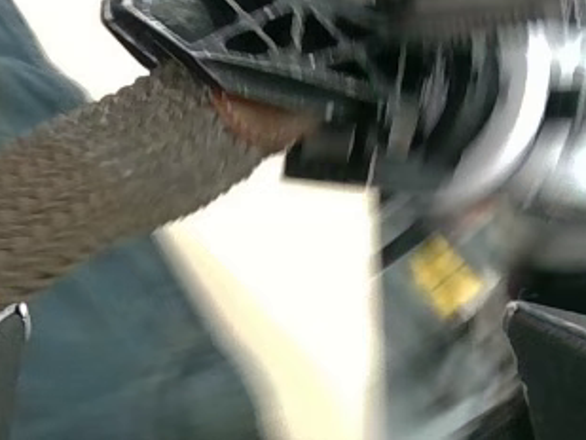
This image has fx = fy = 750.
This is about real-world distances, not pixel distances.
- Let me check the distance from point <109, 410> to point <196, 403>.
- 6.2 centimetres
- what is the distance from camera to point <190, 274> minus the distance to point <196, 403>
- 7.6 centimetres
- Which object has the greater depth, point <109, 410> or point <109, 173>?
- point <109, 410>
- distance from camera to point <476, 211>?
- 25.5 centimetres
- What's the depth of point <84, 340> in this frame?
- 30.9 centimetres
- How far into the scene is point <492, 0>, counting from the camera?
- 18.0 centimetres
- How far do you reckon point <476, 211> is from point <190, 274>?
- 20.4 centimetres
